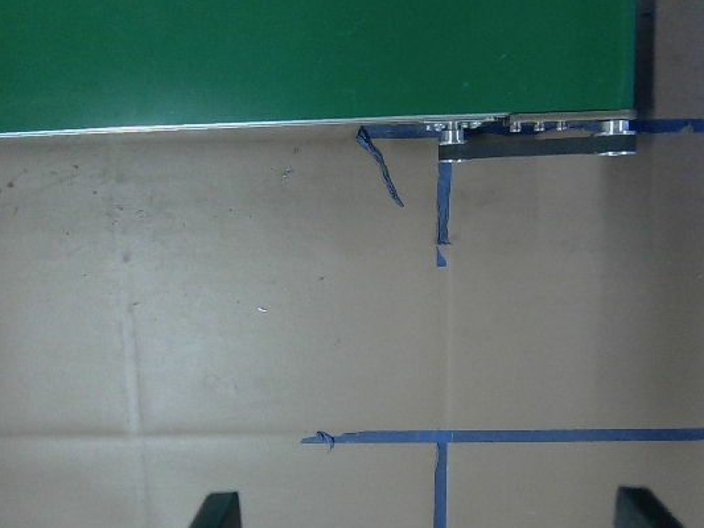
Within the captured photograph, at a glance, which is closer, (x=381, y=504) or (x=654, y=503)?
(x=654, y=503)

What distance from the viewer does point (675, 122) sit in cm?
44.3

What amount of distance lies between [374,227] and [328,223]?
0.035 meters

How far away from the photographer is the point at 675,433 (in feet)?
1.557

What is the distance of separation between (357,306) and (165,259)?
15.2cm

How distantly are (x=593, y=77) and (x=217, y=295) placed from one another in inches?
12.14

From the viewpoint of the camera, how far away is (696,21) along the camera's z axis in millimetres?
433

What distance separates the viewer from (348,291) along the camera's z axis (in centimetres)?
47.6

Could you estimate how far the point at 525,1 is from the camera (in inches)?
14.75

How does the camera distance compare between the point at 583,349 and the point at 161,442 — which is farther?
the point at 161,442

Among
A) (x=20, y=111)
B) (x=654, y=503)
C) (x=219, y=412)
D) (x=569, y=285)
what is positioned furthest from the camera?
(x=219, y=412)

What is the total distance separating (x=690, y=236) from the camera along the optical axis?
454 millimetres

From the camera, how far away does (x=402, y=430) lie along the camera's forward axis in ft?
1.602

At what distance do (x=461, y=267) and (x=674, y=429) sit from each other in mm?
216

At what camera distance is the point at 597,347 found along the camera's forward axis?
1.539ft

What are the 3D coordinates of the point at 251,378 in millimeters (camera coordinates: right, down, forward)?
(-80, 91, 490)

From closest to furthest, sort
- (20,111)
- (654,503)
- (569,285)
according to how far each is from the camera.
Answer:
(654,503)
(20,111)
(569,285)

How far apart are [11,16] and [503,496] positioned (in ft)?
1.610

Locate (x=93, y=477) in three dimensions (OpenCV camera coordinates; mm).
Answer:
(-213, 176, 510)

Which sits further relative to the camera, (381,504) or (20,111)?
(381,504)

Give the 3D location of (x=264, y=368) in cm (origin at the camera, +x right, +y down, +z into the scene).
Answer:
(-6.9, 8.3, 48.9)

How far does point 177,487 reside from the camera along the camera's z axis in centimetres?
50.7

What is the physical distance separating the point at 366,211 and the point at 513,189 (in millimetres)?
111
